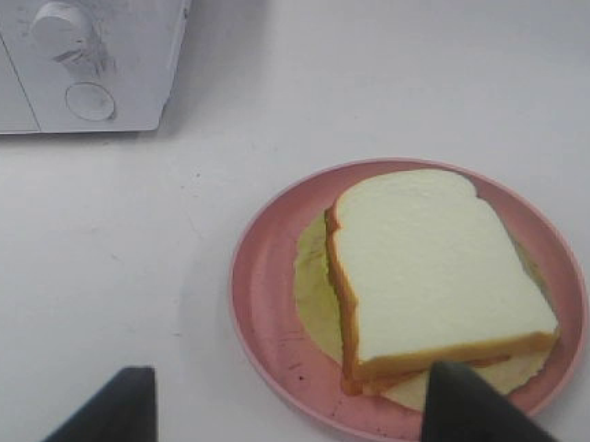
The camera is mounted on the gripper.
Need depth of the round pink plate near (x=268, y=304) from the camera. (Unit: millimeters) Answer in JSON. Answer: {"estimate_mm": 429}
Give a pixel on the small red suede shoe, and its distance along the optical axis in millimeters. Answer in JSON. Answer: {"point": null, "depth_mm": null}
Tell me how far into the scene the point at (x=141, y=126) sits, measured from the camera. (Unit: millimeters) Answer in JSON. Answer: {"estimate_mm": 530}
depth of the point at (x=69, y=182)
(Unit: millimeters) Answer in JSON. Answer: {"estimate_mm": 522}
